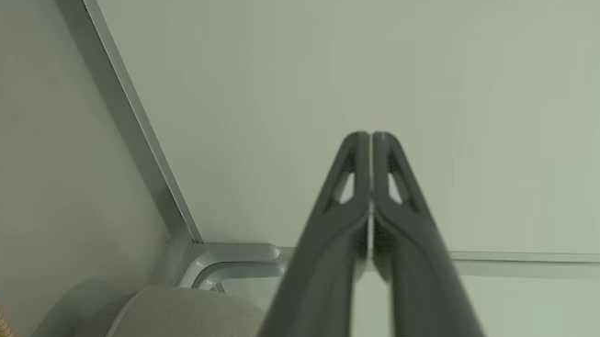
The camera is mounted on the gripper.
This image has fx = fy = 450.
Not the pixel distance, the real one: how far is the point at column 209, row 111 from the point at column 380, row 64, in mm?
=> 293 mm
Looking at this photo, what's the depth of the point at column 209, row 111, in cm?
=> 74.3 cm
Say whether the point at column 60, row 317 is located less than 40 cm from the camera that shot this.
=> no
